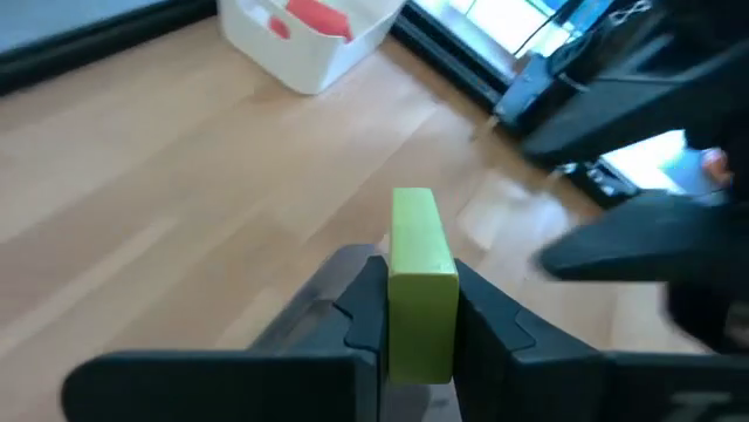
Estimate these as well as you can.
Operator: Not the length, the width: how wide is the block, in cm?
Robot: about 1.5 cm
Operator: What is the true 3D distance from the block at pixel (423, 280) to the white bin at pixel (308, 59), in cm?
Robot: about 33.0 cm
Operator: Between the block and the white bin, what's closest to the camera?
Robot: the block
